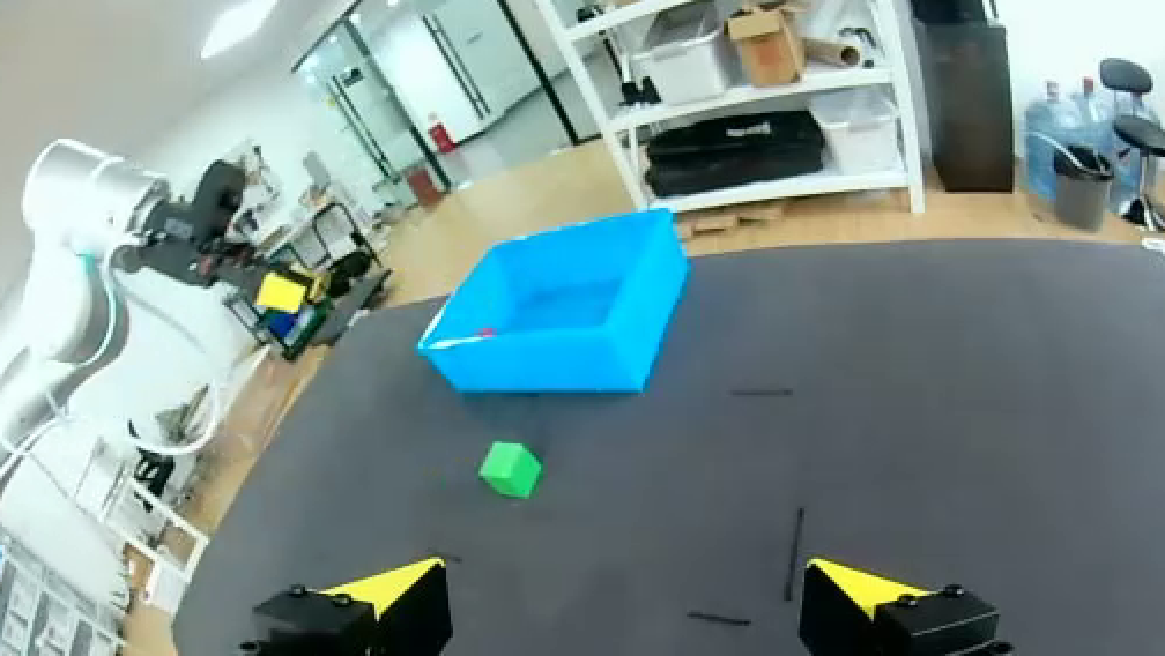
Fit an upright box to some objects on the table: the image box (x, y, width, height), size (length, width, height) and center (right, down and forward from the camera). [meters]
- green cube: [478, 441, 65, 58]; [0.034, 0.033, 0.027]; [-0.055, 0.110, 0.361] m

